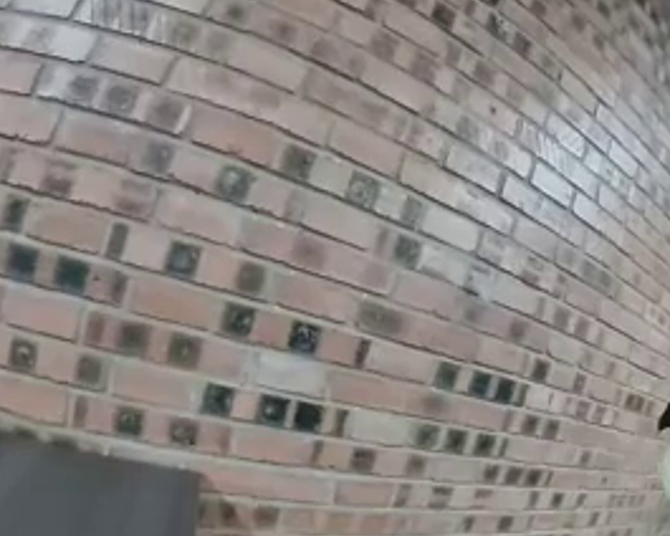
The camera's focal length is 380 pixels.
Operator: camera distance: the spot at pixel (615, 463) less than the brick wall at (259, 104)?
Robot: no
Operator: camera distance: the spot at pixel (582, 297) less than the spot at pixel (243, 522)?
Robot: no
Operator: camera distance: the spot at pixel (633, 67) less than the spot at pixel (180, 178)?
Robot: no
Operator: What's the range from the camera to the spot at pixel (560, 524)?
Robot: The camera is 710 mm from the spot at pixel (560, 524).
